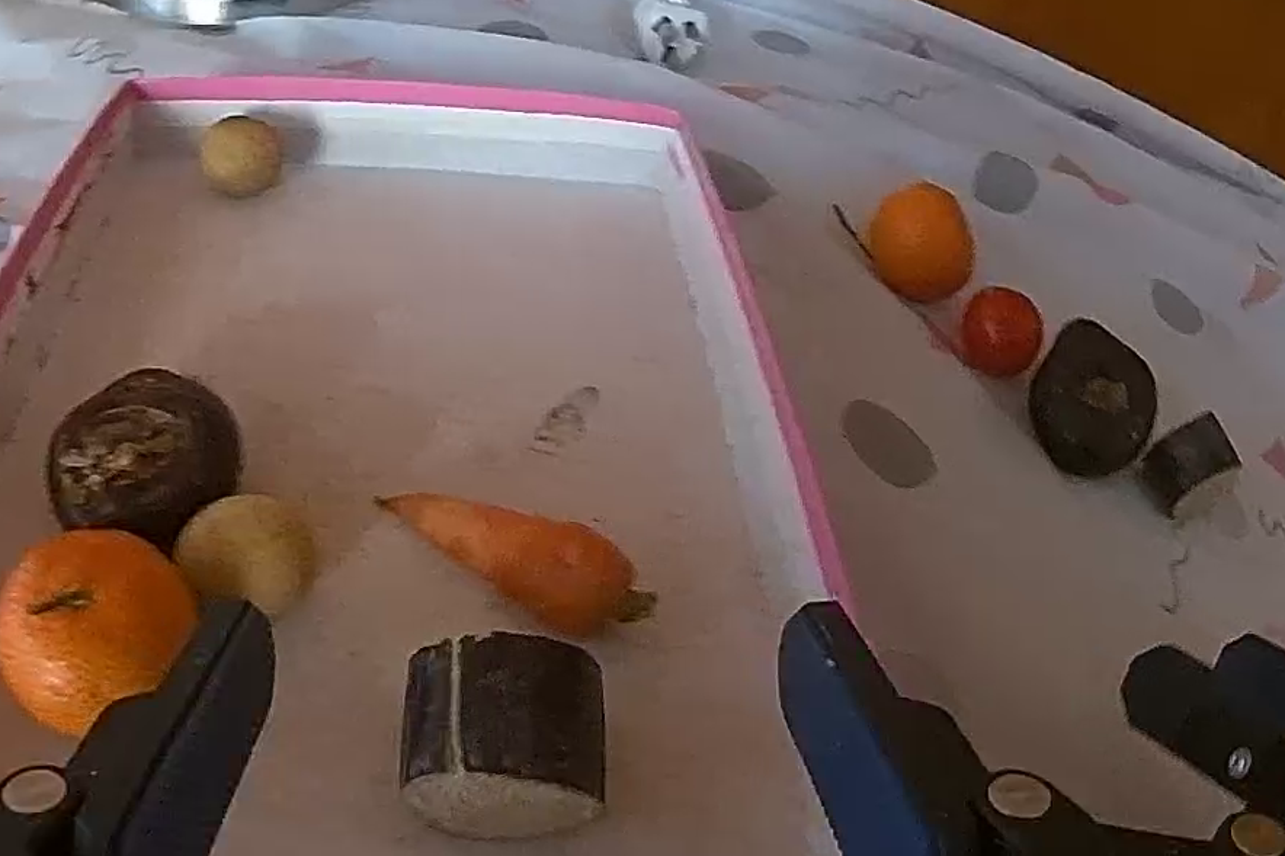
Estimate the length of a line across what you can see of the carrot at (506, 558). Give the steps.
Real size ≈ 1.8 cm
Endpoints: (487, 588), (537, 515)
Size in the image = √((537 − 487)² + (588 − 515)²) = 88 px
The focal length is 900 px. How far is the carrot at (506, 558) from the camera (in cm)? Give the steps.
Depth = focal length × real size / size in the image = 900 × 1.8 / 88 = 18.4 cm
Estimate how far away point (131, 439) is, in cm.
16.9
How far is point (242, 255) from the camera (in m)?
0.25
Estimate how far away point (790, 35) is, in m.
0.42
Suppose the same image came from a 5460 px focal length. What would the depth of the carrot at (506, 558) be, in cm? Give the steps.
Depth = focal length × real size / size in the image = 5460 × 1.8 / 88 = 111.7 cm
